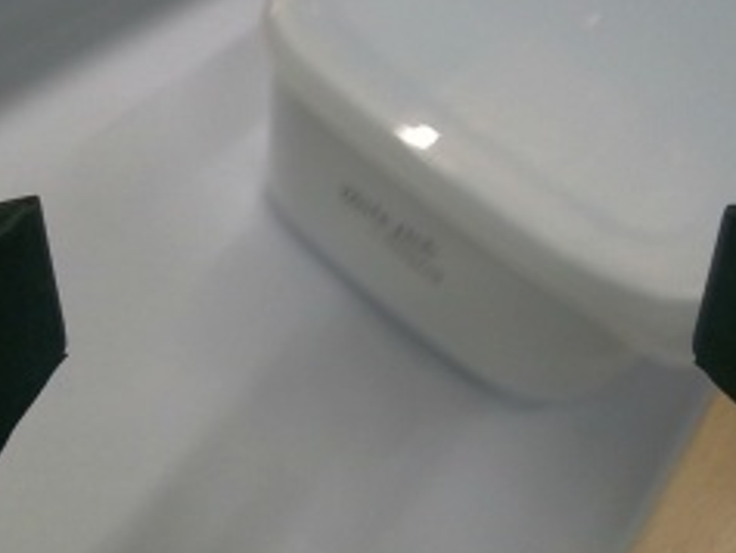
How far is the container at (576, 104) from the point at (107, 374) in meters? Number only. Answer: 0.118
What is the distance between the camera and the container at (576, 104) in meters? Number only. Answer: 0.135
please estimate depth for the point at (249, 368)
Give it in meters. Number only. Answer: 0.161
